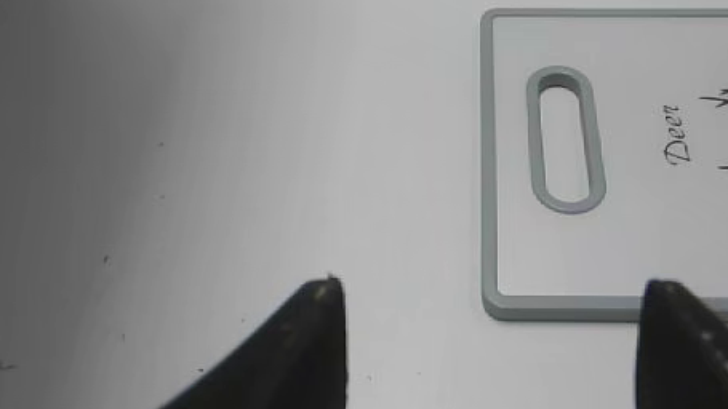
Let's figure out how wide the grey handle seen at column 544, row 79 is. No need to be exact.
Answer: My estimate is 4 cm.
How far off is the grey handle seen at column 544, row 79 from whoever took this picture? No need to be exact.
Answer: Around 49 cm.
